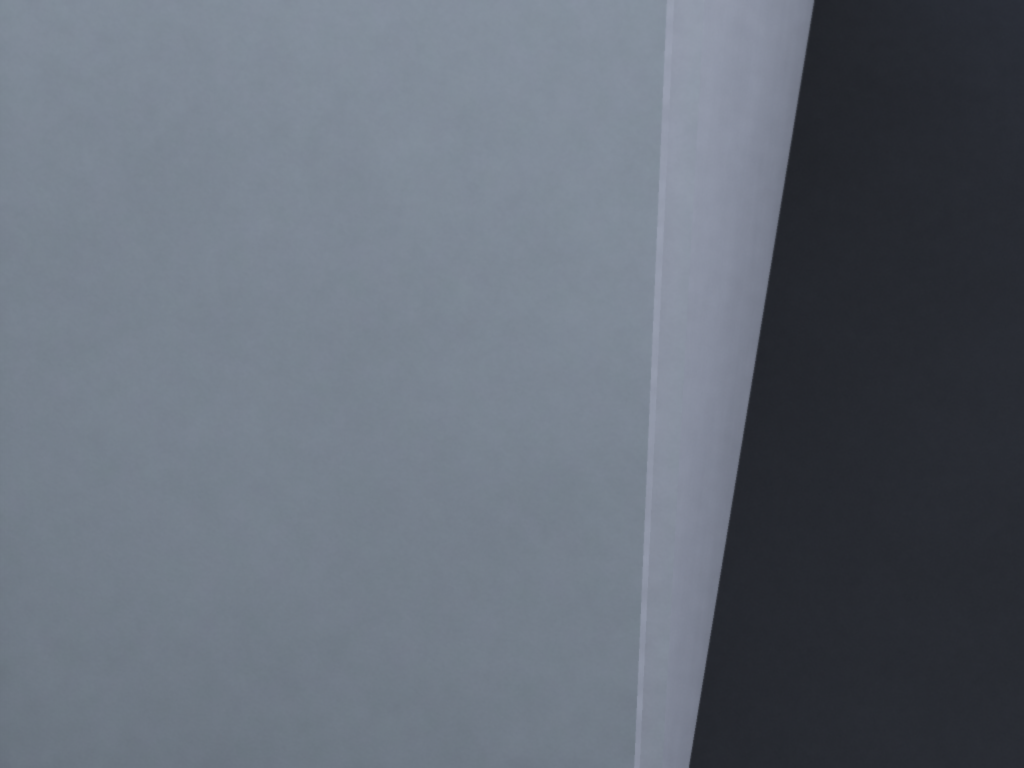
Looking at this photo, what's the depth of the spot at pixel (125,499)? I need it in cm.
About 30.0cm.
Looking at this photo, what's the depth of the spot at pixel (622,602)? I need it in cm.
About 29.4cm.
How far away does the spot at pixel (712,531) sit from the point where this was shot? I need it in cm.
About 39.6cm.
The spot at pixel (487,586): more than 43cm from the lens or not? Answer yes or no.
No.
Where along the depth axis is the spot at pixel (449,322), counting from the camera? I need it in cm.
About 26.9cm.
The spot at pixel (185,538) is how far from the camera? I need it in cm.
About 30.2cm.
